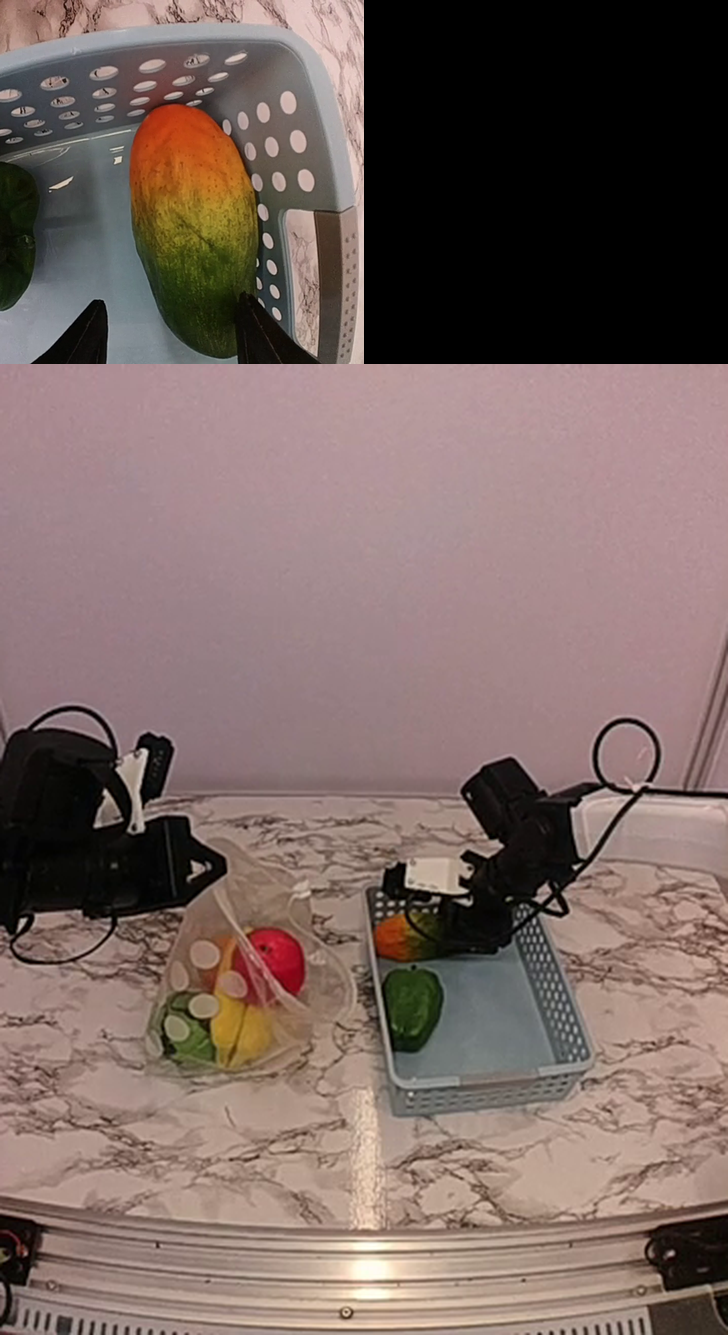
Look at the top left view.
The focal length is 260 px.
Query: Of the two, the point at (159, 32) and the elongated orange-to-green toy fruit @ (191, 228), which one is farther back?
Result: The elongated orange-to-green toy fruit @ (191, 228) is farther.
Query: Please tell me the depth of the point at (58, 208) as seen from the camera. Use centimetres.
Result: It's about 12.7 centimetres away.
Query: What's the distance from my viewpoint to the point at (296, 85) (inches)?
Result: 3.3 inches.
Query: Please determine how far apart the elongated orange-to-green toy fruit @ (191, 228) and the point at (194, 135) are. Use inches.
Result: Roughly 1.3 inches in a straight line.
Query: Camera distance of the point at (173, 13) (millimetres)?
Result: About 149 millimetres from the camera.
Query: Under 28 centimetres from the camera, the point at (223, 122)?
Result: yes
